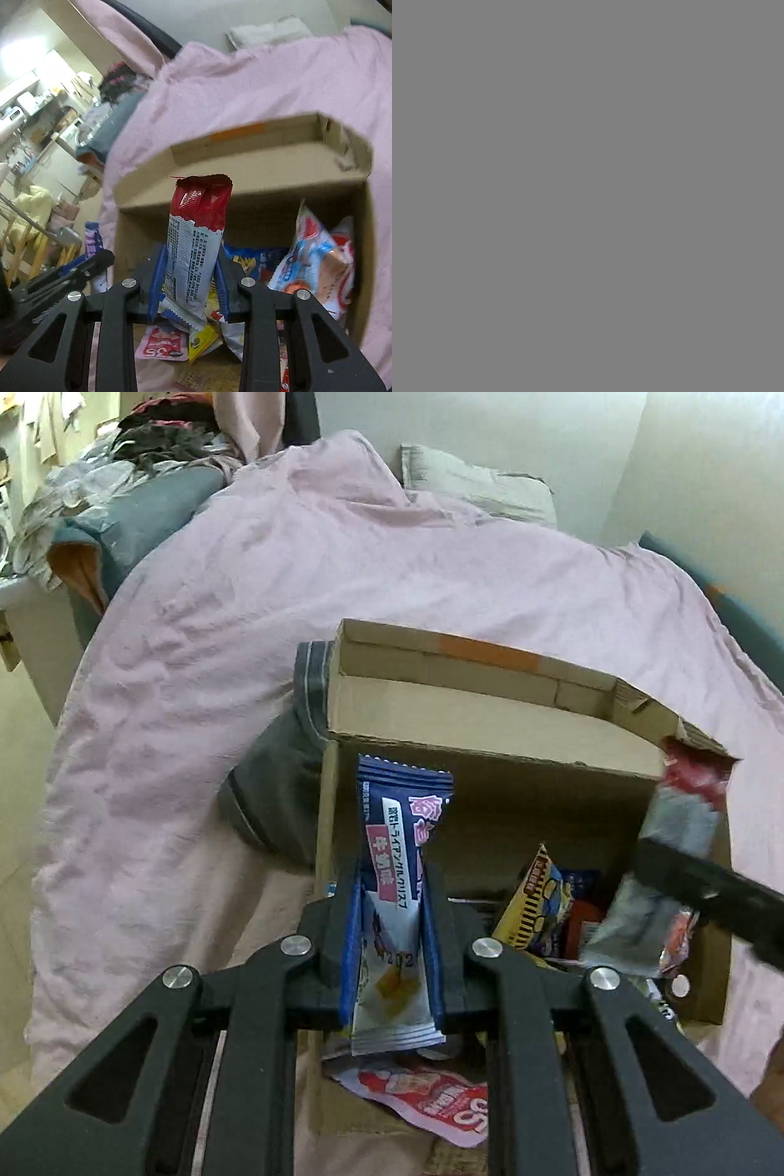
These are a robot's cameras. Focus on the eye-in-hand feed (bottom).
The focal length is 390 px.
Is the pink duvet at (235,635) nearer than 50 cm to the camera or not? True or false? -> true
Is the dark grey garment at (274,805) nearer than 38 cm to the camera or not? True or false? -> true
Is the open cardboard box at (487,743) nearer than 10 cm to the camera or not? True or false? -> false
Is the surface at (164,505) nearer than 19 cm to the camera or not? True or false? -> false
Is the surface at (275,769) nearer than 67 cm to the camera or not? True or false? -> true
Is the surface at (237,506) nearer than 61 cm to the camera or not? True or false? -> true
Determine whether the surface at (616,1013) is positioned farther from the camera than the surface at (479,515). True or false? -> false
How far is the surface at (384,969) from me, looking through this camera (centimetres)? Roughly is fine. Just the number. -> 10
